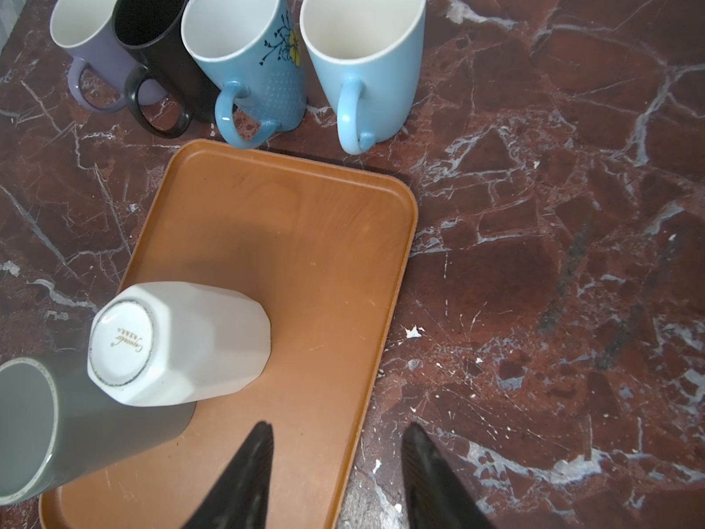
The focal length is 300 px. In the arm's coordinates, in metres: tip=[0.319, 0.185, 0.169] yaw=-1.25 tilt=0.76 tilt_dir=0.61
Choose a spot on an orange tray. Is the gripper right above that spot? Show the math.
Orange tray: pixel (295, 232)
Going straight down, the gripper lands at: (381, 381)
Offset right in the picture ≈ -0.073 m
Offset up in the picture ≈ 0.125 m
Picture right, in the arm's axes = (cos(yaw), sin(yaw)) = (cos(-1.25), sin(-1.25)) = (0.315, -0.949)
Picture up, in the arm's axes = (-sin(yaw), cos(yaw)) = (0.949, 0.315)
Move = offset right * picture right + offset up * picture up = -0.073 * (0.315, -0.949) + 0.125 * (0.949, 0.315) = (0.096, 0.109) m
New position = tip + move = (0.319, 0.185) + (0.096, 0.109) = (0.415, 0.294) m
Distance to move = sqrt(0.096^2 + 0.109^2) = 0.145 m
Lined up (within 0.02 m)? 0.145 >= 0.02, so no
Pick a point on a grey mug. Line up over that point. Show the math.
Grey mug: pixel (49, 430)
Going straight down, the gripper lands at: (381, 381)
Offset right in the picture ≈ -0.178 m
Offset up in the picture ≈ -0.017 m
Picture right, in the arm's axes = (cos(yaw), sin(yaw)) = (cos(-1.25), sin(-1.25)) = (0.315, -0.949)
Picture up, in the arm's axes = (-sin(yaw), cos(yaw)) = (0.949, 0.315)
Move = offset right * picture right + offset up * picture up = -0.178 * (0.315, -0.949) + (-0.017) * (0.949, 0.315) = (-0.072, 0.164) m
New position = tip + move = (0.319, 0.185) + (-0.072, 0.164) = (0.247, 0.349) m
Distance to move = sqrt((-0.072)^2 + 0.164^2) = 0.179 m
Lined up already (within 0.02 m)? 0.179 >= 0.02, so no
